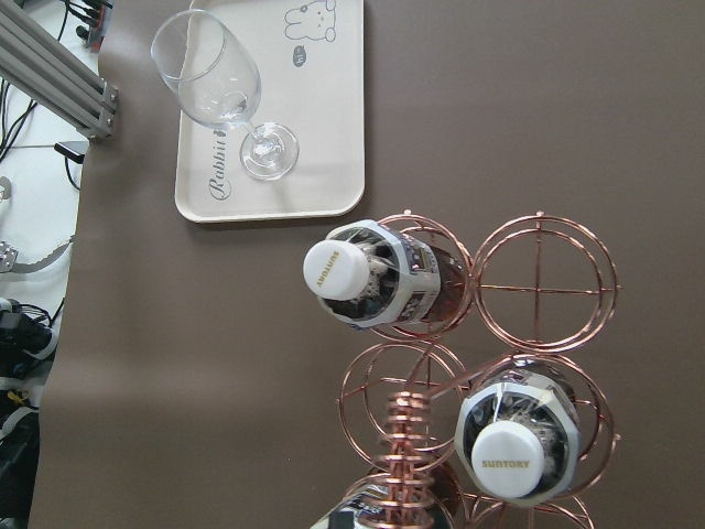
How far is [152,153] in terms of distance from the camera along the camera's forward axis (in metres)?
0.618

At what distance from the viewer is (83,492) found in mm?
546

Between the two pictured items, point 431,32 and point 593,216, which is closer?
point 593,216

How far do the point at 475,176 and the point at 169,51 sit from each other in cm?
31.9

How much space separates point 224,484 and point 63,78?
1.510ft

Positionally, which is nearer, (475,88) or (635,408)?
(635,408)

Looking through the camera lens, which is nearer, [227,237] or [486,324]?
[486,324]

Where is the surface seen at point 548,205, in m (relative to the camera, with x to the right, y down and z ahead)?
(0.201, -0.064, 0.527)

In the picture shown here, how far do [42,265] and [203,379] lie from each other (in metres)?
0.343

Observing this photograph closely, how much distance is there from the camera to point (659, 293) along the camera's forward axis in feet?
1.616

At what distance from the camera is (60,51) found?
540 mm

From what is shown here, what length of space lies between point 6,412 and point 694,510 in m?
0.778

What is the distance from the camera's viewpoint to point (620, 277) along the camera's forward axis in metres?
0.502

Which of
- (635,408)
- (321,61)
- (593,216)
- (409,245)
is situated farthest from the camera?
(321,61)

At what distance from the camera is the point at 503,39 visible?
22.56 inches

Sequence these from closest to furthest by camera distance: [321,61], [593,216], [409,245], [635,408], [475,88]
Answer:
1. [409,245]
2. [635,408]
3. [593,216]
4. [475,88]
5. [321,61]

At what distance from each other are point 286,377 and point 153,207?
257mm

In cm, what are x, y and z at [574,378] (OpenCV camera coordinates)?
(21.1, 10.6, 48.9)

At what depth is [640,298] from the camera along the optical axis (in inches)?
19.47

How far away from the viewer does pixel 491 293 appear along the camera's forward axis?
520mm

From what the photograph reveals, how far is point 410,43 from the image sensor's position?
59.1 cm

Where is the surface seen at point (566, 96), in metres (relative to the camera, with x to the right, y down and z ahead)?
(0.229, -0.183, 0.547)

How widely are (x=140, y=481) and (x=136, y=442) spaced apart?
0.040 m
